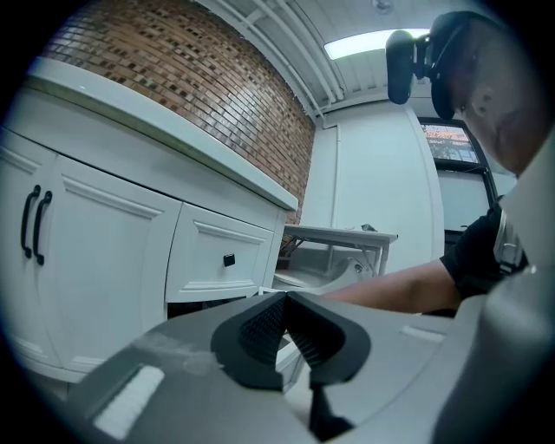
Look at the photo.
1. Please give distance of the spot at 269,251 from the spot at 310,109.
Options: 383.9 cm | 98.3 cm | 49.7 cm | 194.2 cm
194.2 cm
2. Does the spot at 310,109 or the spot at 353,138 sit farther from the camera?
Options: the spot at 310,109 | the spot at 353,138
the spot at 310,109
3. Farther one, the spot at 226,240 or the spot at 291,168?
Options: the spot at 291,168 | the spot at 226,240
the spot at 291,168
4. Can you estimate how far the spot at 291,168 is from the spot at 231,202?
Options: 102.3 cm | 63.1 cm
102.3 cm
